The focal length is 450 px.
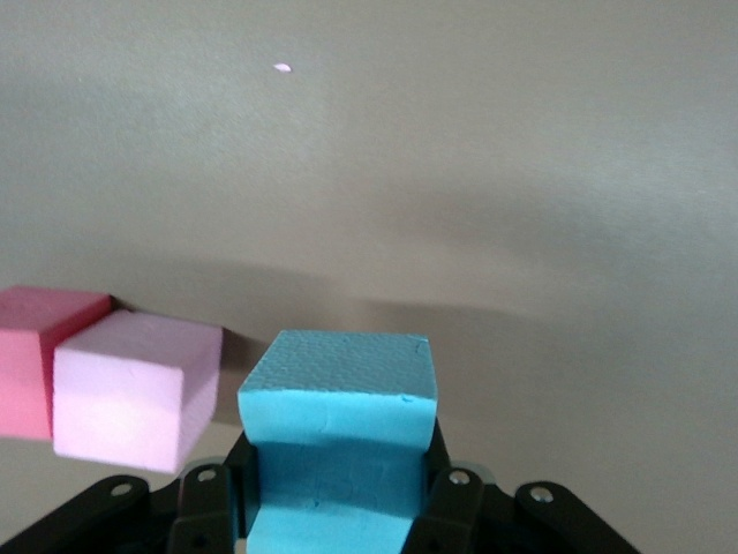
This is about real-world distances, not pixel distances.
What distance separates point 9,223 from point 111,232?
6.0cm

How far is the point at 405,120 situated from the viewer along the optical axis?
23.7cm

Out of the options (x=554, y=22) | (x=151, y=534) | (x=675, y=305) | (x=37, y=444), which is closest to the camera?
(x=151, y=534)

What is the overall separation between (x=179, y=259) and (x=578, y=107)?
236 millimetres

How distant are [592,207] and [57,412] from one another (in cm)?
30.1

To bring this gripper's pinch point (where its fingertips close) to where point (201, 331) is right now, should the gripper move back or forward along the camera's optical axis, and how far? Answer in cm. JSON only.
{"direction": "forward", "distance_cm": 9.6}

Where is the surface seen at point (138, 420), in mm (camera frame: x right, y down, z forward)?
(-118, 70, 223)

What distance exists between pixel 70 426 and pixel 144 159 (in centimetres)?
14.5

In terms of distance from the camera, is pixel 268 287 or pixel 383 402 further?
pixel 268 287

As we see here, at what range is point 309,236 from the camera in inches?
10.03

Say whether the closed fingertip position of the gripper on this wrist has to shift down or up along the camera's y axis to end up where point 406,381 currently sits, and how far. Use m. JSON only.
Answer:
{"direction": "up", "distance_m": 0.033}

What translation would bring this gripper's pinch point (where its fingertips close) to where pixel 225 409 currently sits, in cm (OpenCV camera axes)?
(-8.4, 2.0, 12.2)

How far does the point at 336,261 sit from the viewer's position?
0.258 meters

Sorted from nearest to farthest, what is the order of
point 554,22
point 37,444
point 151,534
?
point 151,534 < point 554,22 < point 37,444

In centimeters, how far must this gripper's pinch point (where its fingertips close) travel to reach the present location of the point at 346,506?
3.2

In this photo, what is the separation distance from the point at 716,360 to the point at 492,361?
0.135 m

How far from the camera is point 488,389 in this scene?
0.908 ft

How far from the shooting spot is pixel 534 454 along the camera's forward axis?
28.8cm

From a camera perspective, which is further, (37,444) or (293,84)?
(37,444)

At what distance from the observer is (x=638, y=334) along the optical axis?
26.5cm

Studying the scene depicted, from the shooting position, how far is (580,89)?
231 mm

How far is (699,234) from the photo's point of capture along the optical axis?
248 mm

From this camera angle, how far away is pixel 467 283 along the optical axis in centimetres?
25.9

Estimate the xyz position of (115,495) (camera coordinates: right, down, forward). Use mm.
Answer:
(-60, 50, 103)

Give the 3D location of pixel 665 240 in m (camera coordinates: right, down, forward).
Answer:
(0.165, -0.023, 0.250)

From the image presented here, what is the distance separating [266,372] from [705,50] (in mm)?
262

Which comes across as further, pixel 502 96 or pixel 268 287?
pixel 268 287
